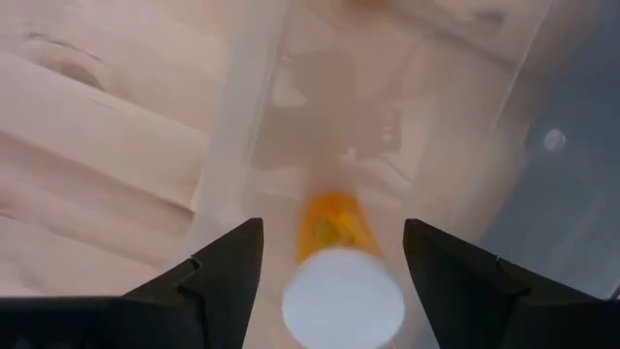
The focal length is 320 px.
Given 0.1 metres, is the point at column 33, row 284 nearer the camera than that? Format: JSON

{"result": false}

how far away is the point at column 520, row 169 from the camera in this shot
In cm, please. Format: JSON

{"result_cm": 16.6}

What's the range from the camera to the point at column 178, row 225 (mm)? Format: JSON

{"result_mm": 181}

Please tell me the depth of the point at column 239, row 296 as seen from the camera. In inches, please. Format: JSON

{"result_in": 3.2}

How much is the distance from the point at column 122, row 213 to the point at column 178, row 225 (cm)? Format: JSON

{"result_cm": 3.3}

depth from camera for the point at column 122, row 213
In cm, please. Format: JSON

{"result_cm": 17.9}

